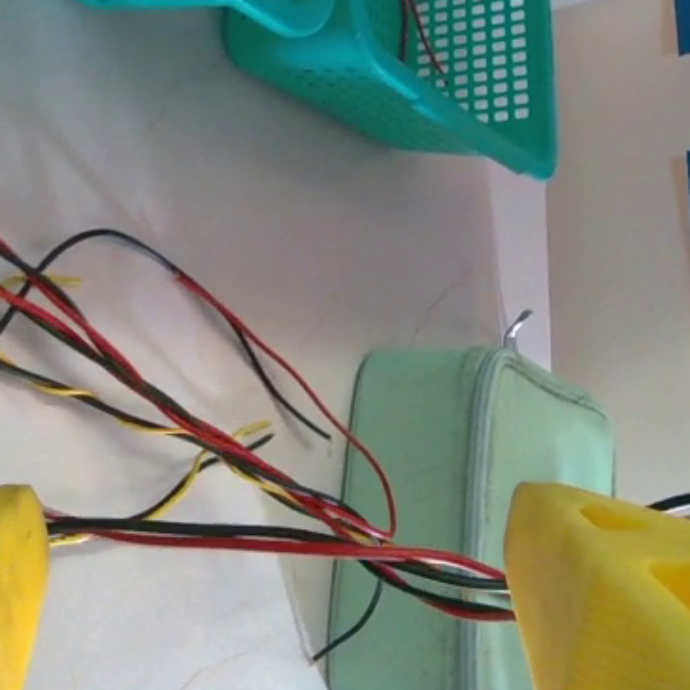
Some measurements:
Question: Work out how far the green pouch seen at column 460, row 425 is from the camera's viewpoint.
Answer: I'd estimate 41.8 cm.

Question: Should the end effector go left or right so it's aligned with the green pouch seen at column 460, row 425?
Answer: Right, that's it.

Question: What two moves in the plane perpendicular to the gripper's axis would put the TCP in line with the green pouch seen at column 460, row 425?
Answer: Go 10.8 cm right and 20.0 cm down.

